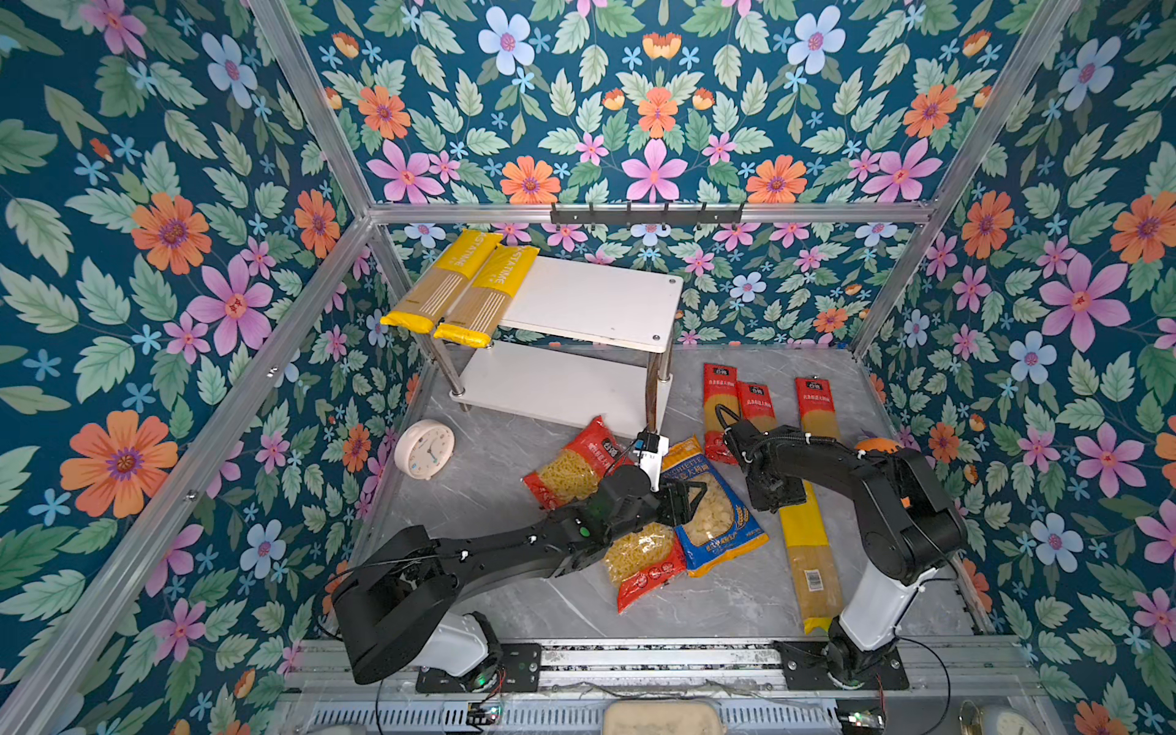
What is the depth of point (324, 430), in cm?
86.5
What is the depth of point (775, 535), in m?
0.90
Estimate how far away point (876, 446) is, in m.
0.91
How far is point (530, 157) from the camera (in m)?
0.87
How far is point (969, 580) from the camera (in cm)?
89.3
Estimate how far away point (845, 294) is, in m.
1.14
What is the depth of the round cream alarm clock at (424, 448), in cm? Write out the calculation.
Physical size ≈ 13.3 cm
Edges: (396, 436), (451, 459)
Apparent size = √((451 − 396)² + (459 − 436)²) = 60 px
Focal length ≈ 450 px
Distance = focal length × physical size ÷ apparent size = 450 × 13.3 ÷ 60 = 99.8 cm
